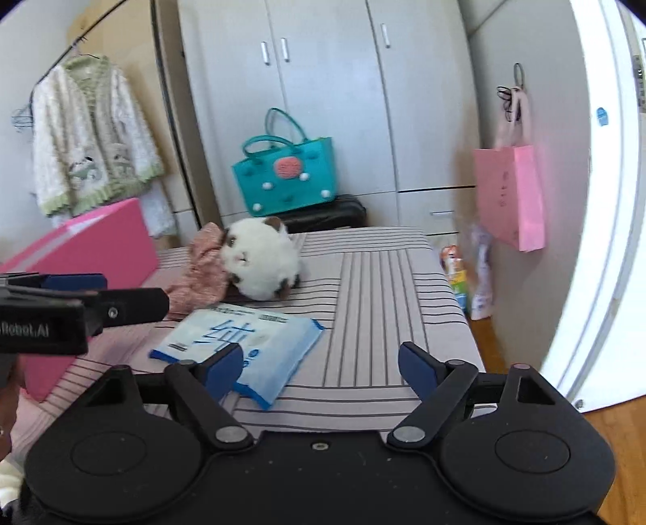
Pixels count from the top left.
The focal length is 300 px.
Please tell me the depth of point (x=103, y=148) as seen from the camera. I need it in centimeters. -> 86.1 cm
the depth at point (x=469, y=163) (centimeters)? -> 97.6 cm
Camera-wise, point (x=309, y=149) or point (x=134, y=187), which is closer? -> point (x=309, y=149)
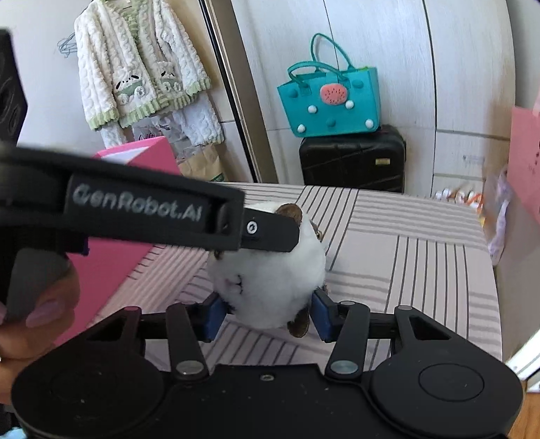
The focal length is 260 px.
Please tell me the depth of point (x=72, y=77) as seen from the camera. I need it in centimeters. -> 103.7 cm
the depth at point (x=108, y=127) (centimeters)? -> 86.2 cm
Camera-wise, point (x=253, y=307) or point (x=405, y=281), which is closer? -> point (x=253, y=307)
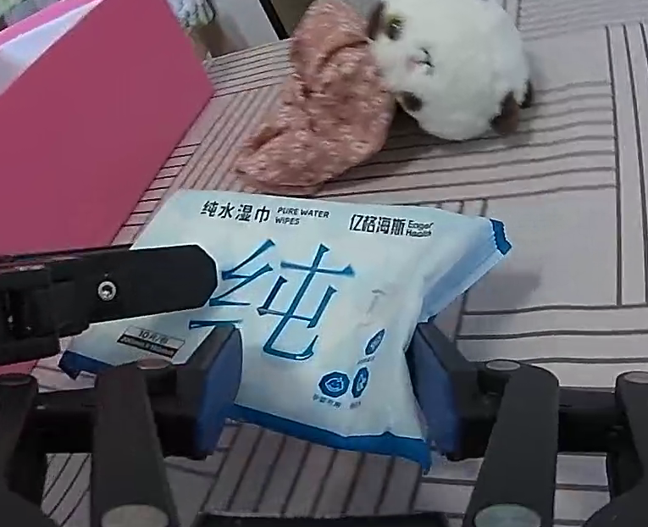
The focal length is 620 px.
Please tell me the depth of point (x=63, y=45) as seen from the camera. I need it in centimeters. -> 32.0 cm
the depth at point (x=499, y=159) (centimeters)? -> 27.0 cm
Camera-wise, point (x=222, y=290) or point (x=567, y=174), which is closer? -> point (x=222, y=290)
